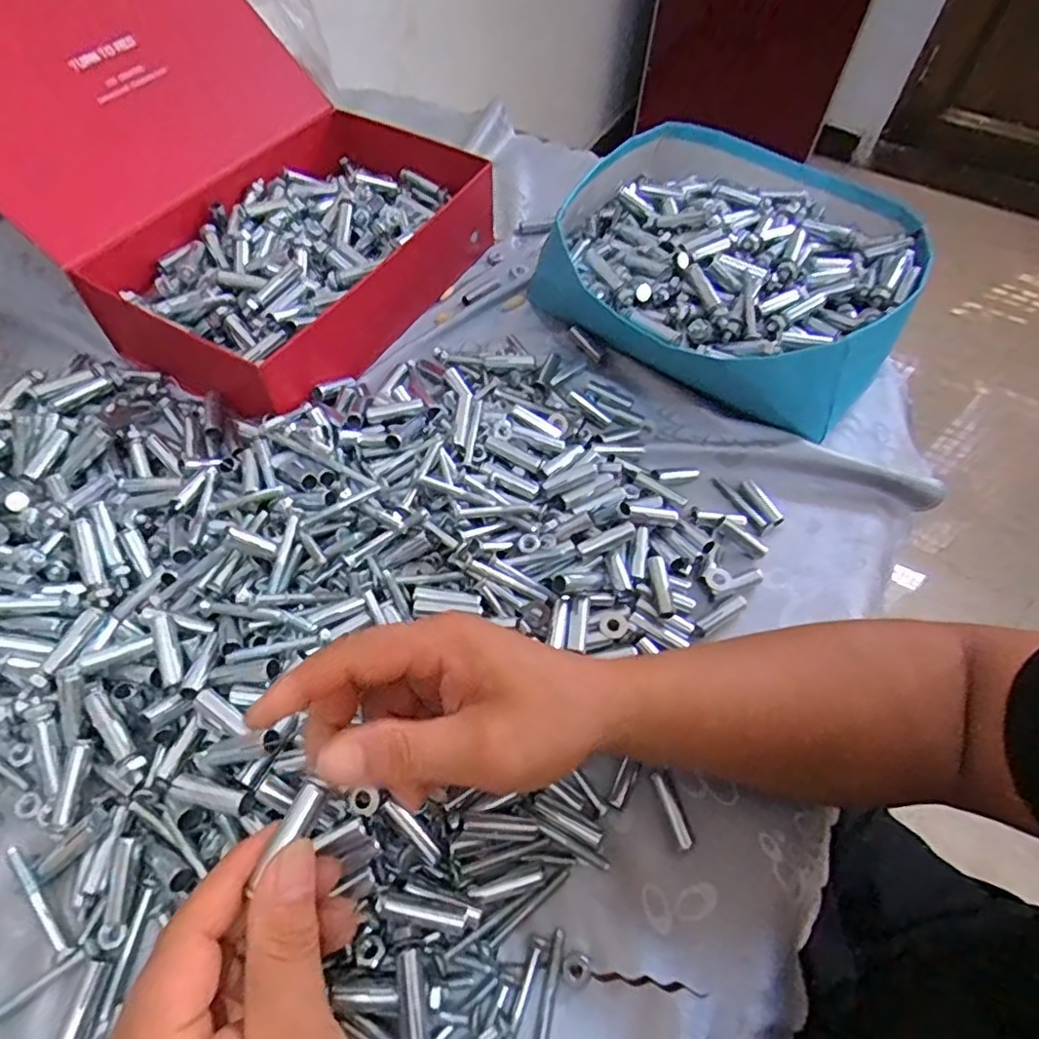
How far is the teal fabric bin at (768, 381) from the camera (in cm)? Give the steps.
Edge pixels: (577, 183), (896, 342)
Physical span ≈ 30.2 cm
Span in the image = sqrt((896 - 577)^2 + (342 - 183)^2) = 356 px
Focal length ≈ 620 px
Distance from the camera = focal length * physical span / span in the image = 620 * 30.2 / 356 = 52.6 cm
